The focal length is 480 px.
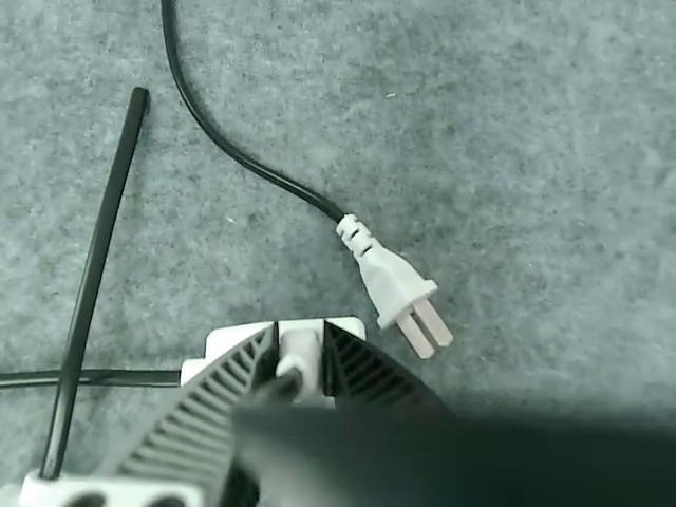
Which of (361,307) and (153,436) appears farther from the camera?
(361,307)

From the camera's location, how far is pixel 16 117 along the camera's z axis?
6.35 inches

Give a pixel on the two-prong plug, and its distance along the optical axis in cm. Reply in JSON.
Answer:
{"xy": [396, 295], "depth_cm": 15.0}

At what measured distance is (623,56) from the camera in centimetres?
17.9

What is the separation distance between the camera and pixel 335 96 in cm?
17.0

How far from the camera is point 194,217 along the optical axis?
0.163m

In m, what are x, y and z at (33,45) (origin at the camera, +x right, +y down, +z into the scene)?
(-0.105, -0.072, 0.164)

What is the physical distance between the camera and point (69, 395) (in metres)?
0.145

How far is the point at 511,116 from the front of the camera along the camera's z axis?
174 mm

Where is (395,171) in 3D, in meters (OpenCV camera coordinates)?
(0.021, -0.030, 0.169)

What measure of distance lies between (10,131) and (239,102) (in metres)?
0.077

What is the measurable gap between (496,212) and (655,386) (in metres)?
0.084

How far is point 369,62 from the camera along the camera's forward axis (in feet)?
0.563

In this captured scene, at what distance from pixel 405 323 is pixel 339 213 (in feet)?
0.141

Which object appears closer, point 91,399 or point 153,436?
point 153,436

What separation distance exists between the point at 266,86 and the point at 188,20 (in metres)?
0.036

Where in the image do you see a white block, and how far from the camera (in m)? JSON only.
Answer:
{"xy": [301, 358], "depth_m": 0.118}

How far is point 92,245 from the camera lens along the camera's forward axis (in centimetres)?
15.6
